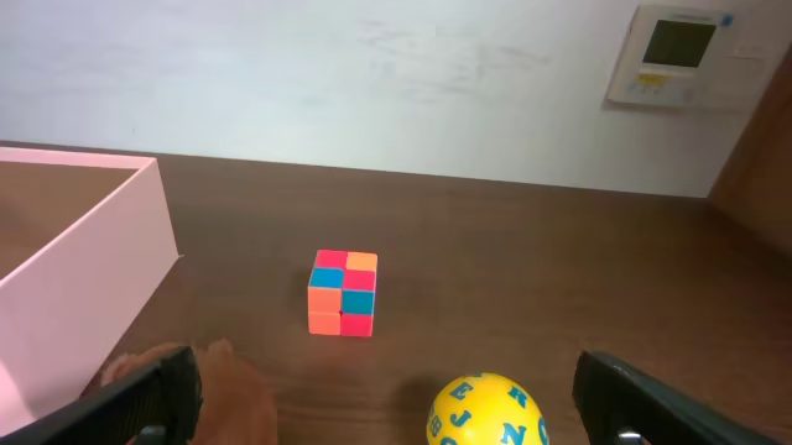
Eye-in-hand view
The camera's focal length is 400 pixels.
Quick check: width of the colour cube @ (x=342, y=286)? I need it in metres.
0.050
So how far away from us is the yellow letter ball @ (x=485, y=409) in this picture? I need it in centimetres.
20.7
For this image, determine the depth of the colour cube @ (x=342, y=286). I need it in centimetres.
30.5
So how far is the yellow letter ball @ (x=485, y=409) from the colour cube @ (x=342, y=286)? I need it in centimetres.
13.9
